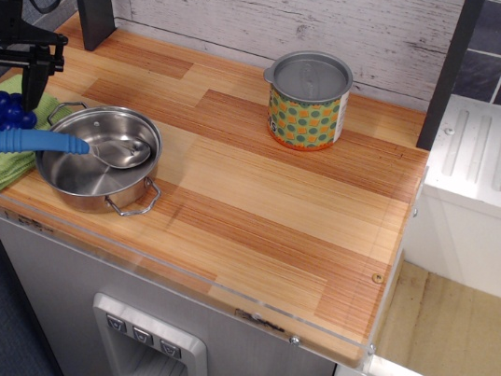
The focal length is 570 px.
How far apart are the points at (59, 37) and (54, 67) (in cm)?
2.5
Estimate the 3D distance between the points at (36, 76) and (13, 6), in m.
0.059
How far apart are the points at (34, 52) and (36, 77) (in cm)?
2.2
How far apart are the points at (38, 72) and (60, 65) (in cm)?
2.0
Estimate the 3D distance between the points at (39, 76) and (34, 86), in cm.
1.0
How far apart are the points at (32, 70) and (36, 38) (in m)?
0.025
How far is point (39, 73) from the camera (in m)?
0.450
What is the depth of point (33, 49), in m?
0.460
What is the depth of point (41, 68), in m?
0.447
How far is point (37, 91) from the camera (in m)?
0.460
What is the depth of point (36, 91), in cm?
46.0
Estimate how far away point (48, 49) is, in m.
0.452
